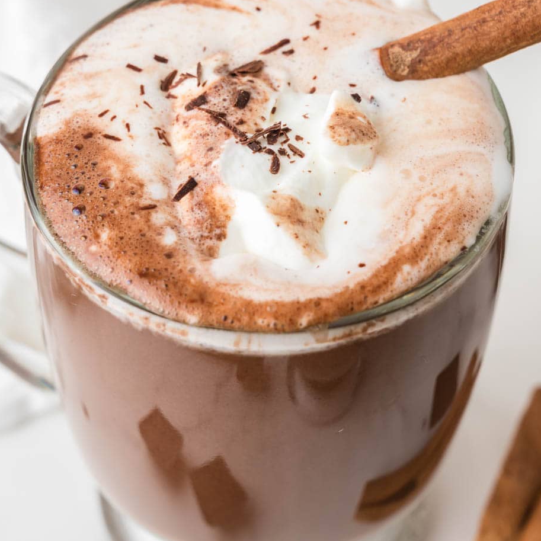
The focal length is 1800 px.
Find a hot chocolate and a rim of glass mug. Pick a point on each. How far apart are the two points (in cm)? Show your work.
Hot chocolate: pixel (262, 261), depth ≈ 31.5 cm
Rim of glass mug: pixel (242, 336), depth ≈ 30.6 cm
Difference in the image plane ≈ 1.3 cm
Depth difference = 31.5 - 30.6 = 0.9 cm
Distance = sqrt(difference in the image plane^2 + depth difference^2) = sqrt(1.3^2 + 0.9^2) = 1.6 cm
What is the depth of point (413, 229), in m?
0.317
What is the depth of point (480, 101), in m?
0.342
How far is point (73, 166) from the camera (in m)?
0.326
